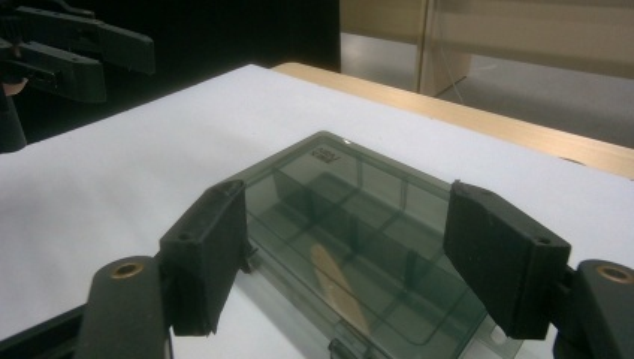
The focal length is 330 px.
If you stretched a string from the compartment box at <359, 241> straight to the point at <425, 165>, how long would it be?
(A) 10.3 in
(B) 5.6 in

(B) 5.6 in

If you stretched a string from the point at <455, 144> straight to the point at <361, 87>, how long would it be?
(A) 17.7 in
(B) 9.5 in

(B) 9.5 in

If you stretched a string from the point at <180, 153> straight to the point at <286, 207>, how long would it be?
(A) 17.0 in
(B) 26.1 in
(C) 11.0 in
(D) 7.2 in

(D) 7.2 in

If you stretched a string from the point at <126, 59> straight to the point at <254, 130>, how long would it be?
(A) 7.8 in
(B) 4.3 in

(A) 7.8 in

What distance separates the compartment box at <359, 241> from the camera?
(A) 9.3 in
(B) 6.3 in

(A) 9.3 in

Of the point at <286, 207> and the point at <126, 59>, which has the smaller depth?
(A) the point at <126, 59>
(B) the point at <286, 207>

(A) the point at <126, 59>

